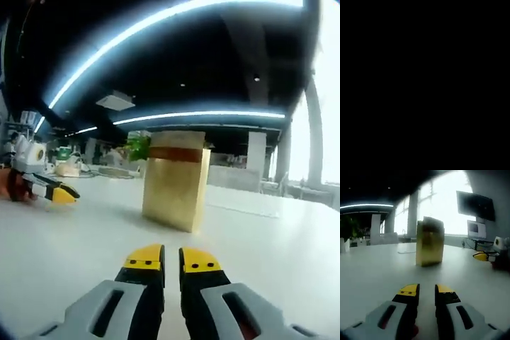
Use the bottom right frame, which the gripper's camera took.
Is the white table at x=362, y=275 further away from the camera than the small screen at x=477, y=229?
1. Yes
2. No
2
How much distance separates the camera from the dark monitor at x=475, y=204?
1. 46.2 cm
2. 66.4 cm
2
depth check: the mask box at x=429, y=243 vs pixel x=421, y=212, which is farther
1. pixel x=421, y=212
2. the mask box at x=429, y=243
1
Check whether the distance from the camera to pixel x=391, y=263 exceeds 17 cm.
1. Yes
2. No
1
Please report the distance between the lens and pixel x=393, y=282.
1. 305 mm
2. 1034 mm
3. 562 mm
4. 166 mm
4
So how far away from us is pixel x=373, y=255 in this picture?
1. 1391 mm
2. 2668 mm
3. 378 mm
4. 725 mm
3
